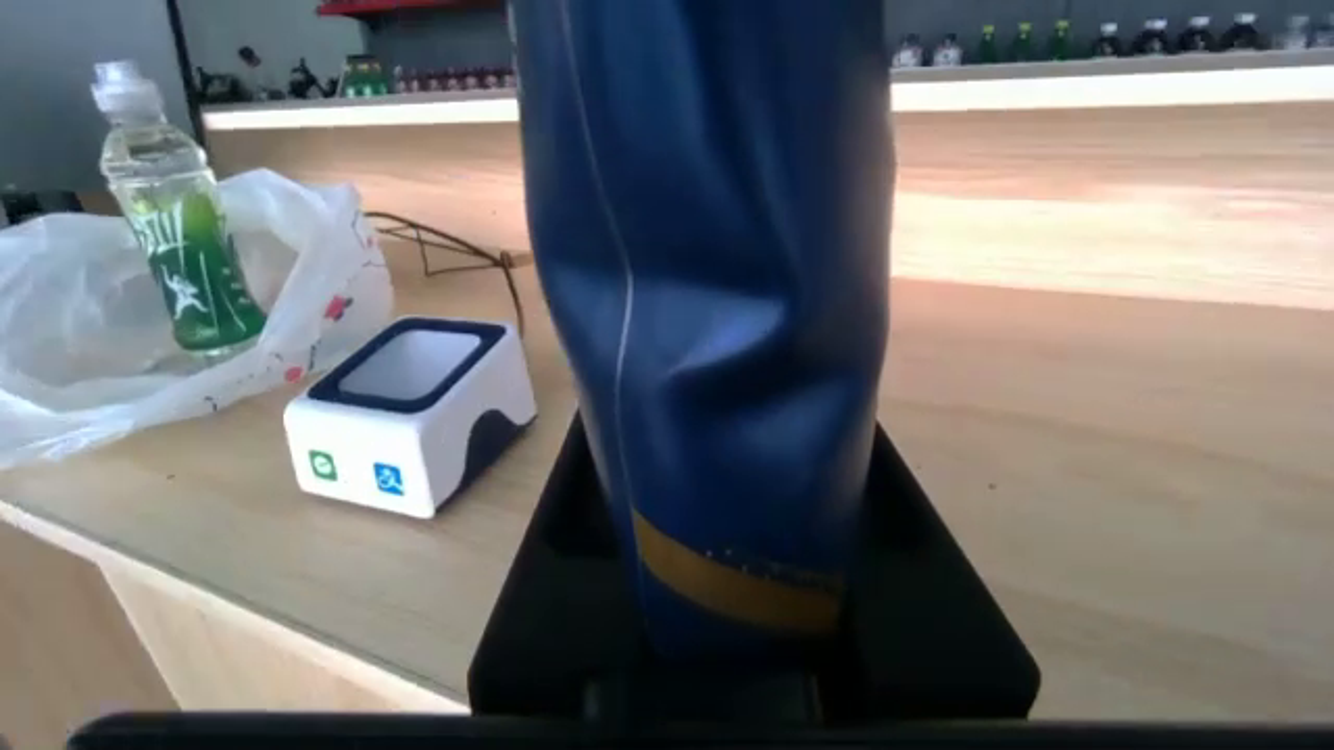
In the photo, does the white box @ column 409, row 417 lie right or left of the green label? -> Right
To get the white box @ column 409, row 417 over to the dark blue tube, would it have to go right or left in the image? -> Right
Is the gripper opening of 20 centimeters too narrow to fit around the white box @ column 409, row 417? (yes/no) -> No
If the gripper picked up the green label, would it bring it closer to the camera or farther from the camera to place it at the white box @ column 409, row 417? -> Closer
